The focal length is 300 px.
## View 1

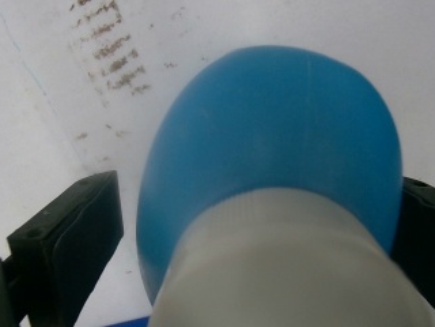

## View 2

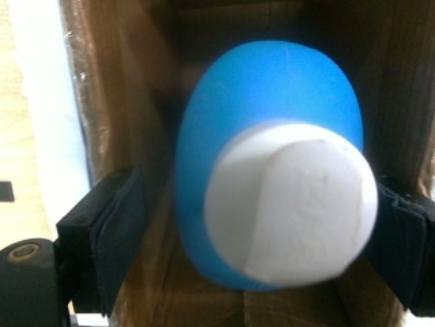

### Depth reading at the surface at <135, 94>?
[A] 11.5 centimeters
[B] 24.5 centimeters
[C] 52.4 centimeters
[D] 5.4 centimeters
A

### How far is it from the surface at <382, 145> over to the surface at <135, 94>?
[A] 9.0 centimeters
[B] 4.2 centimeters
A

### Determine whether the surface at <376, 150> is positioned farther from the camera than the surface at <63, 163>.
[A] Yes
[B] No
B

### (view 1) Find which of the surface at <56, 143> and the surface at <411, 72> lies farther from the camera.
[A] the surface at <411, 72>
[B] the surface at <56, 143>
B

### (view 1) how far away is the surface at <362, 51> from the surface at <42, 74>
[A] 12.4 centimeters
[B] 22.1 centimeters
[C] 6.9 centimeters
B

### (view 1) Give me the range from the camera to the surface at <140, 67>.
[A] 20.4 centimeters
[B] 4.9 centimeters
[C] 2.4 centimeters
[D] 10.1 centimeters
A

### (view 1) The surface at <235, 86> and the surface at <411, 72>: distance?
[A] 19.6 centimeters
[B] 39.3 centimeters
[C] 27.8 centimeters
A

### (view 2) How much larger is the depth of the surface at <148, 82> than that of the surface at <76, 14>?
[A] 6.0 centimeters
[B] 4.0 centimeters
A

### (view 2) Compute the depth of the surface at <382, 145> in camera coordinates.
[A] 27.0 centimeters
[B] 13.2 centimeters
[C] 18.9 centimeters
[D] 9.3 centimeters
D

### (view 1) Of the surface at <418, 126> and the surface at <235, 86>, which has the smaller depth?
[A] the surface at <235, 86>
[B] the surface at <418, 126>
A

